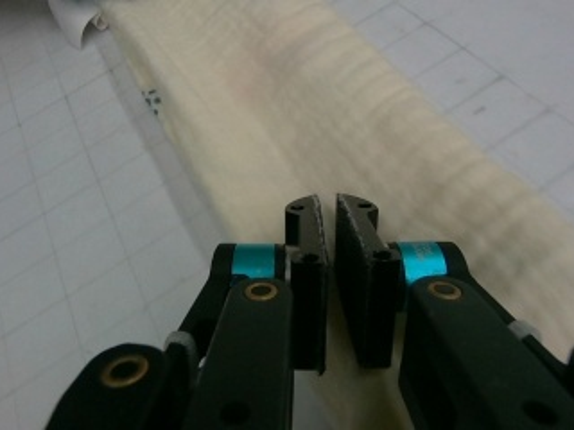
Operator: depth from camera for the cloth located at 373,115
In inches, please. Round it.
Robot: 5
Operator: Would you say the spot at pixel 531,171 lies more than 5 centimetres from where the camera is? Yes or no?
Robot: yes
